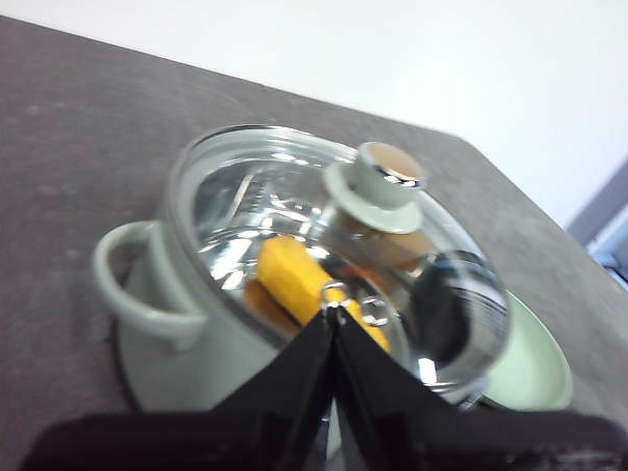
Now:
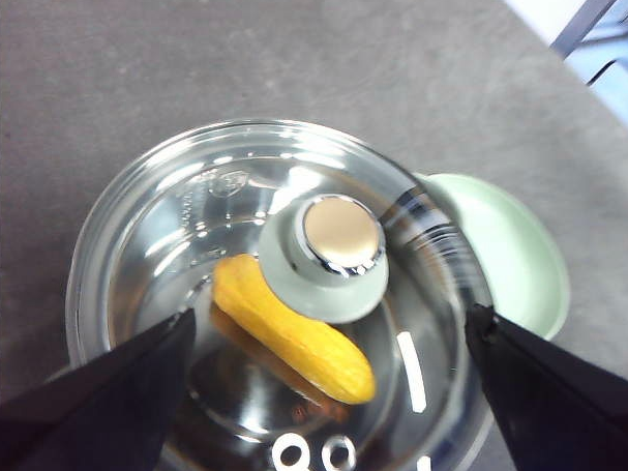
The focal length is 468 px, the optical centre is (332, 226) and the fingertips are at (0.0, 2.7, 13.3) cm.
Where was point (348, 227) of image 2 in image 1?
[400, 162]
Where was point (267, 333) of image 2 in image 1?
[299, 295]
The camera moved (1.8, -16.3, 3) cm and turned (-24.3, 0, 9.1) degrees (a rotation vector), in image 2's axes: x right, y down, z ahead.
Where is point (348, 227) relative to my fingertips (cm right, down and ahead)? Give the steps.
Same point in image 1: (400, 162)
Lens distortion: small
Corrected for the turn = (400, 162) rotated by (24.3, 0, -9.1) degrees = (381, -79)
Disparity in y = -79 − 227 = -306 px
Pixels from centre = -79 − 226 = -305 px
Depth = (focal length × move down − pixels from centre × move ahead) / disparity = (468 × (-16.3) − (-305) × 3) / (-306) = (-7628.4 − (-915)) / (-306) = -6713.4 / (-306) = 21.9 cm
Right of the camera = (x − centre x) × depth / focal length = (348 − 332) × 21.9 / 468 = 0.7 cm
Down from the camera = (y − centre y) × depth / focal length = (227 − 226) × 21.9 / 468 = 0.0 cm
Offset = (right, down, depth) − fingertips = (0.7, 0.0, 21.9) − (0.0, 2.7, 13.3) = (0.7, -2.7, 8.6) cm
Would closing now pinch that exact spot? no
